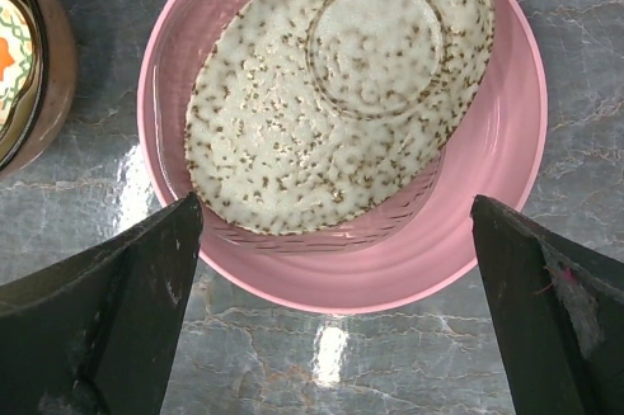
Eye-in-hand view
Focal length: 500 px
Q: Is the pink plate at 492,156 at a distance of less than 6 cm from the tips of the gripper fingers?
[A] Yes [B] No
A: [B] No
